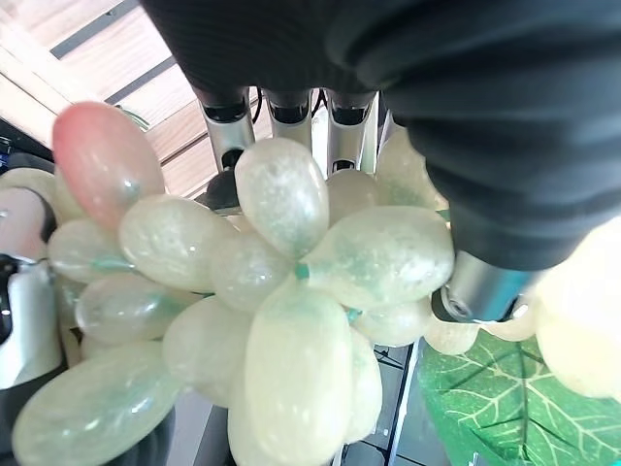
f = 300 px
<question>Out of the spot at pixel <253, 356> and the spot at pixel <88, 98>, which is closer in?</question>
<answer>the spot at pixel <253, 356></answer>
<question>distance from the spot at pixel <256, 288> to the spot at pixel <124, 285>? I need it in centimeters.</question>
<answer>5 cm</answer>
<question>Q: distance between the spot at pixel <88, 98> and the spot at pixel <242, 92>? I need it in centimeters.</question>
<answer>34 cm</answer>
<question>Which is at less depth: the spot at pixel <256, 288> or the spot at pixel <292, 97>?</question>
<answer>the spot at pixel <256, 288></answer>
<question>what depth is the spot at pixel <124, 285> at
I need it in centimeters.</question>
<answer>10 cm</answer>
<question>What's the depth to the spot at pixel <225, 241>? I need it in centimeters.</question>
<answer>9 cm</answer>
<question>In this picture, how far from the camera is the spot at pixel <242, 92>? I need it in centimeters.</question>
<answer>11 cm</answer>
